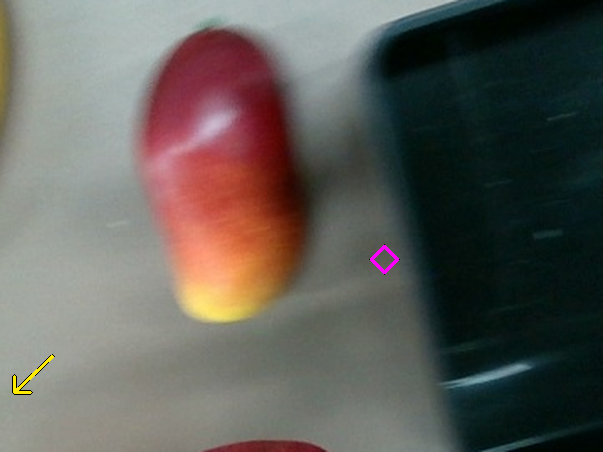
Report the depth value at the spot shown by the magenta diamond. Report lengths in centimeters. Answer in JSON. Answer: {"value_cm": 31.3}
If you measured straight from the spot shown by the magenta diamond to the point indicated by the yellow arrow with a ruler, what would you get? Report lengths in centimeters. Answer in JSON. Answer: {"value_cm": 20.1}
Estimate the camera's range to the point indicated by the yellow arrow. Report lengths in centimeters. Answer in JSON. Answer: {"value_cm": 32.7}
